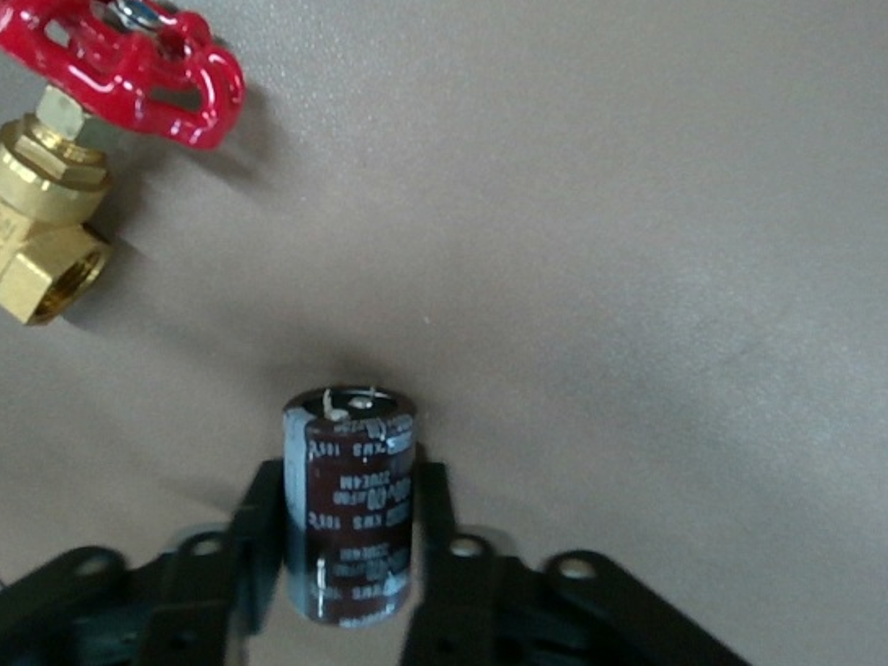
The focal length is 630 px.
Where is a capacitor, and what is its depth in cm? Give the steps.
Position in the image: (349, 503)
Edge pixels: (349, 386), (349, 626)
Size in the image = 626 - 386 = 240 px
Real size ≈ 5.2 cm
Distance = focal length * real size / size in the image = 630 * 5.2 / 240 = 13.7 cm
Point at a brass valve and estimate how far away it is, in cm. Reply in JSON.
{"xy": [54, 129], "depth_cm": 12.2}
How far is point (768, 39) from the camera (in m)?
0.146
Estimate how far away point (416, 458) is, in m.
0.160
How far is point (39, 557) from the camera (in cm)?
16.4
